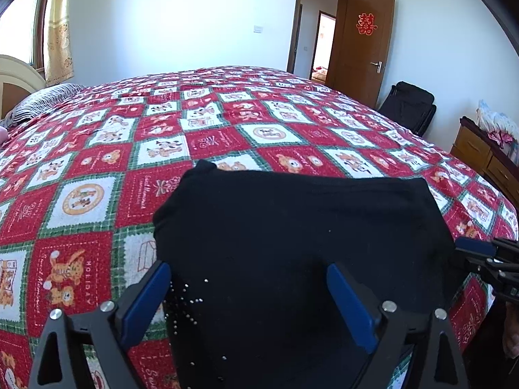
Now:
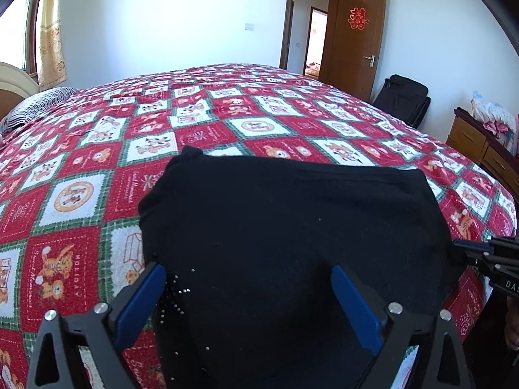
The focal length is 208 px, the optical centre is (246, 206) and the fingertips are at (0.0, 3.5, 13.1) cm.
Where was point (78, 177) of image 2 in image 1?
[87, 178]
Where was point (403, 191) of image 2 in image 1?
[407, 200]
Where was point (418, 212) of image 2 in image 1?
[422, 220]
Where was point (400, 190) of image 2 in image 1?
[404, 199]
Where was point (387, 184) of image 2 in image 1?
[392, 193]
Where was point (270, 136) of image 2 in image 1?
[282, 144]
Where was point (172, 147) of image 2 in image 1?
[184, 151]
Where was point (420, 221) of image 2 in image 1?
[424, 229]
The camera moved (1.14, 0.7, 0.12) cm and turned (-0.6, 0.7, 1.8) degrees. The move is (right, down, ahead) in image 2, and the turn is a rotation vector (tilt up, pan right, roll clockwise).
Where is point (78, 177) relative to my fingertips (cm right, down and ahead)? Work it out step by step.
Match in image 1: (87, 178)
Lens distortion: too large to triangulate
Depth by eye ≈ 19.3 cm
Right of the camera ≈ -20.9 cm
Down from the camera ≈ -3.6 cm
From the fingertips = (right, down, depth) - fingertips = (-20.9, -3.6, 19.3) - (0.0, 3.5, 13.1) = (-20.9, -7.1, 6.2) cm
Between the fingers? no
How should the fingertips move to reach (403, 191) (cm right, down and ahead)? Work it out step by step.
Match in image 1: (407, 200)
Lens distortion: too large to triangulate
Depth by eye ≈ 16.1 cm
Right of the camera ≈ 15.3 cm
Down from the camera ≈ -1.4 cm
From the fingertips = (right, down, depth) - fingertips = (15.3, -1.4, 16.1) - (0.0, 3.5, 13.1) = (15.3, -4.9, 3.0) cm
Between the fingers? no
